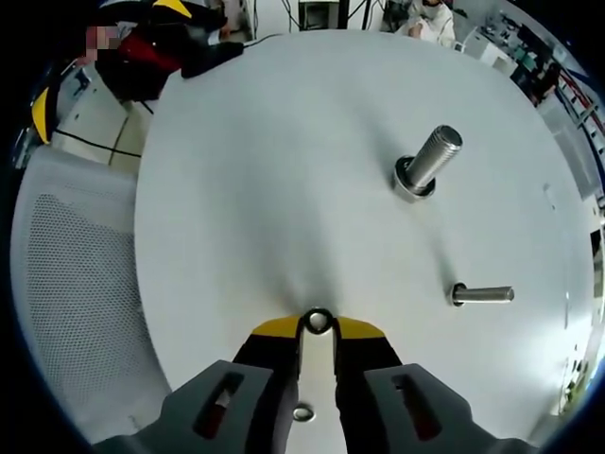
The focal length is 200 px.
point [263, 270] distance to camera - 0.13 meters
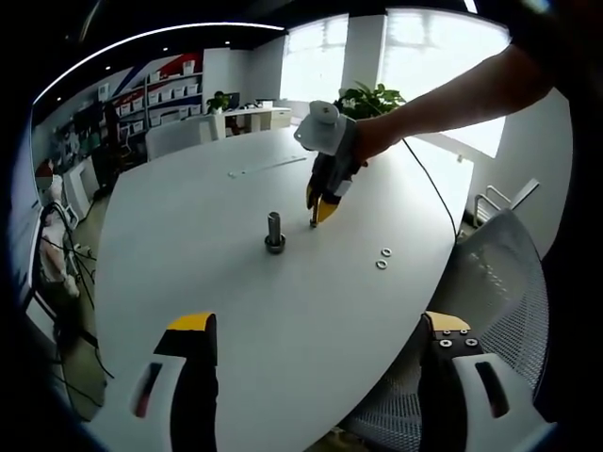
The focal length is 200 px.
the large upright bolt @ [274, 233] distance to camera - 0.30 meters
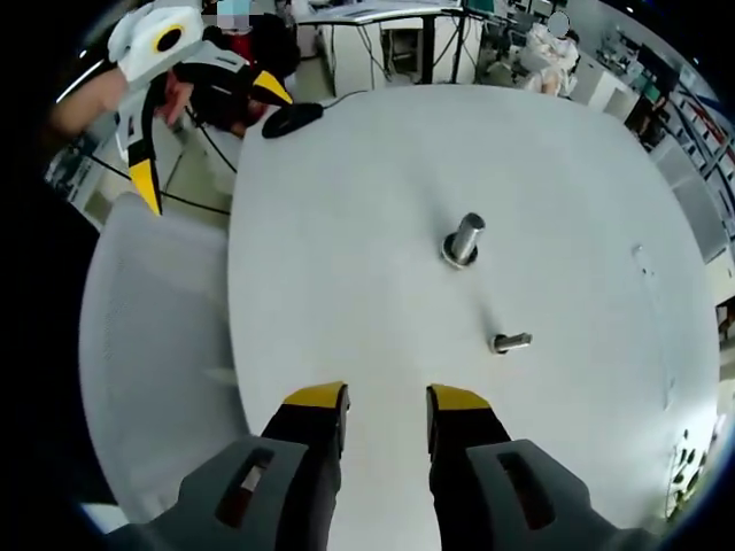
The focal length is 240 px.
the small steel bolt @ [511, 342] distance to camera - 0.16 meters
